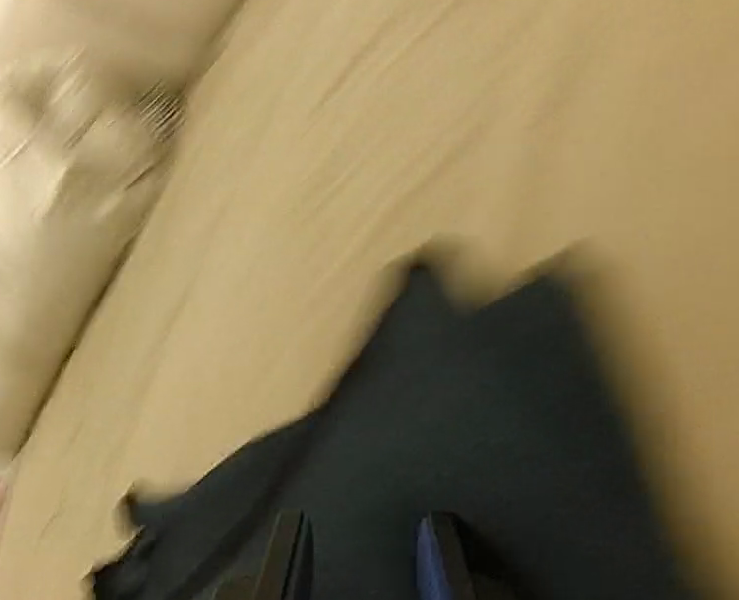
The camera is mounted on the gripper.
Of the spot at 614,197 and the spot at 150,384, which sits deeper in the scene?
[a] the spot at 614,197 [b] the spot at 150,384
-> [b] the spot at 150,384
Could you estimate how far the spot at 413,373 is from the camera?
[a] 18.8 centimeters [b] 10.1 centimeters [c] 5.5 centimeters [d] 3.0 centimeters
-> [a] 18.8 centimeters
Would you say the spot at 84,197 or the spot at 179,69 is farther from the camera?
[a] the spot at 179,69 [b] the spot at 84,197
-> [a] the spot at 179,69
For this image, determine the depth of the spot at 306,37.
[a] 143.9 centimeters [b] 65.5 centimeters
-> [b] 65.5 centimeters
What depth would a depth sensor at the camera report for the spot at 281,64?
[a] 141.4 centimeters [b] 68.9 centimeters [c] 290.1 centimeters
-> [b] 68.9 centimeters
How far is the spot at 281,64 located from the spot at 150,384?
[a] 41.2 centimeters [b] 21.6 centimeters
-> [a] 41.2 centimeters
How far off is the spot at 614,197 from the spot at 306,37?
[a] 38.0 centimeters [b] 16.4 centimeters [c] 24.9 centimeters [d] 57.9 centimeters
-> [d] 57.9 centimeters
